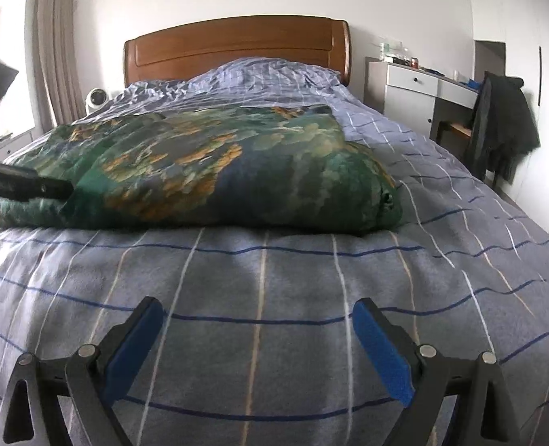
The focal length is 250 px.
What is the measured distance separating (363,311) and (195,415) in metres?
0.087

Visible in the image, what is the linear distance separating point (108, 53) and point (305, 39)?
5.977ft

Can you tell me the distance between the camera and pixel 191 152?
19.7cm

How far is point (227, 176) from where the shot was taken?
175mm

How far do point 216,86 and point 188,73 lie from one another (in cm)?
53.1

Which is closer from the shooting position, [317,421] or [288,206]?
[317,421]

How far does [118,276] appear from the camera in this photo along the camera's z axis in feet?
0.471

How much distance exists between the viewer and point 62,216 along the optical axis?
0.574 ft

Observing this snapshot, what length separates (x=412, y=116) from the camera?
142.8cm

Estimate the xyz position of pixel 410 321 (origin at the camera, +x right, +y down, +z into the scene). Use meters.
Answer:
(0.081, 0.057, 0.123)

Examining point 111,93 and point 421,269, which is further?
point 111,93

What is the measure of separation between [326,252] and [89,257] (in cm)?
18.0

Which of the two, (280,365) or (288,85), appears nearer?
(280,365)

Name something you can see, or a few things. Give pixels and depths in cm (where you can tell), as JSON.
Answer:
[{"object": "wooden headboard", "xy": [237, 45], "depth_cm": 150.5}, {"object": "blue checked bedspread", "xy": [261, 279], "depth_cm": 15.1}, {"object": "dark jacket", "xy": [504, 125]}, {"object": "white desk", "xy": [419, 81], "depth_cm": 125.9}]

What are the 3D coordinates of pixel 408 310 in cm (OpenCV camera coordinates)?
(8.2, 5.2, 13.0)

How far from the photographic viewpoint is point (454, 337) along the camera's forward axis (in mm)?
110

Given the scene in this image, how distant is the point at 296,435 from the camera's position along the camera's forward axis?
7.6 centimetres

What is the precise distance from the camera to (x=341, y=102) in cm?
89.1
